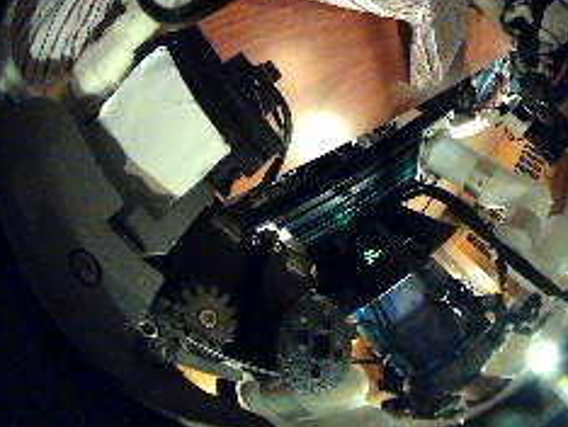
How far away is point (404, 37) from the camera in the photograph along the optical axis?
0.316 feet

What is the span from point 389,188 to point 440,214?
466.2cm

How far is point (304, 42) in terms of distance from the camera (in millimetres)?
94

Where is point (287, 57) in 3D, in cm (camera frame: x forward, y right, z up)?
(10.1, -0.2, 11.1)

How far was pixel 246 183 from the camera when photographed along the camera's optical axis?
0.187 m

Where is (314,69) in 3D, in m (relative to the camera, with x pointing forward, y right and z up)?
(0.112, 0.021, 0.111)

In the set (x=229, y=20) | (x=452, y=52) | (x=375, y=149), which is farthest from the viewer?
(x=375, y=149)

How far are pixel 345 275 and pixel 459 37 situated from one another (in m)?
0.517

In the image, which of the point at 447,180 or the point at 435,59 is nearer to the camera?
the point at 435,59

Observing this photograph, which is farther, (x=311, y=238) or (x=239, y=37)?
(x=311, y=238)

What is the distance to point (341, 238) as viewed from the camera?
1.557 ft

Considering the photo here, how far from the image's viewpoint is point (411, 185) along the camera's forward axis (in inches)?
16.56

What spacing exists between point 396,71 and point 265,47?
14.4cm

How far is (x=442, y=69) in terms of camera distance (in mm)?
126

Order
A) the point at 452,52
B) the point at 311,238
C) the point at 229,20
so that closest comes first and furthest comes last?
the point at 229,20 < the point at 452,52 < the point at 311,238

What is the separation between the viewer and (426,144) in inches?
12.26

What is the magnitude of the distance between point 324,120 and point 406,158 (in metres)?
0.286

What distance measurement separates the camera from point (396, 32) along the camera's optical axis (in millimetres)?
92

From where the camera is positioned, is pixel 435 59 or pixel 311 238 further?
pixel 311 238

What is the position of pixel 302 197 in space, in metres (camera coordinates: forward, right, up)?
(0.329, 0.031, 0.026)

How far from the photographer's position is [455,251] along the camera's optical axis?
11.405ft

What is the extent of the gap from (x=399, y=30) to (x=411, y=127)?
26.0 centimetres

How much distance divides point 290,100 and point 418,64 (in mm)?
159
